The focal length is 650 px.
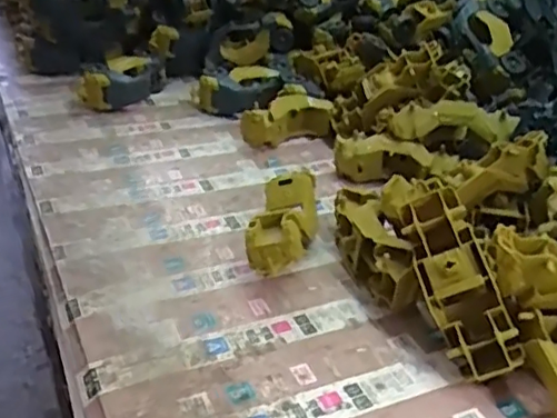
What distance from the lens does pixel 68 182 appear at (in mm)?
826

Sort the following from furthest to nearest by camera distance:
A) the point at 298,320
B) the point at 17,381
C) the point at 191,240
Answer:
the point at 17,381 → the point at 191,240 → the point at 298,320

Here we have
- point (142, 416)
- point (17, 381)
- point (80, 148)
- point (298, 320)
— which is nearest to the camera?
point (142, 416)

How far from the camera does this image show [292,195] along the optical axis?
28.56 inches

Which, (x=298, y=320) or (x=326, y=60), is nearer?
(x=298, y=320)

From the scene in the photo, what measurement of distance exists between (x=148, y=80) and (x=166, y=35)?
0.278 ft

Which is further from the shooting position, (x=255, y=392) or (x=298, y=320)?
(x=298, y=320)

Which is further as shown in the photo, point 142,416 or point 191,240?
point 191,240

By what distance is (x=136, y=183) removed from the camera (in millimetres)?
820

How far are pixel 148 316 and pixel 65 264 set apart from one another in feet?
0.414

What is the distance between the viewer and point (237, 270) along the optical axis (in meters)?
0.669

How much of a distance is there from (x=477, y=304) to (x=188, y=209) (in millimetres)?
370

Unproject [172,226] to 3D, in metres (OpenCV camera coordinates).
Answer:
(-0.121, 0.020, 0.749)

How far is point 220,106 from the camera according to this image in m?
1.044

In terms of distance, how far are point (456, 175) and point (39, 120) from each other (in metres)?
0.637

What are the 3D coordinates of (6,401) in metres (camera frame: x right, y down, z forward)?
(-0.599, 0.424, 1.453)

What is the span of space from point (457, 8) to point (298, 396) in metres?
0.774

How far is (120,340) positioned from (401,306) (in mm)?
254

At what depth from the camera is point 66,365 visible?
553mm

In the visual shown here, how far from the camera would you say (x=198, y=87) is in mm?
1009

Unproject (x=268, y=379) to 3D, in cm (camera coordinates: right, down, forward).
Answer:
(-0.8, 13.9, 53.2)

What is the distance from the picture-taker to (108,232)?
720mm

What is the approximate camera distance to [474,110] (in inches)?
32.04
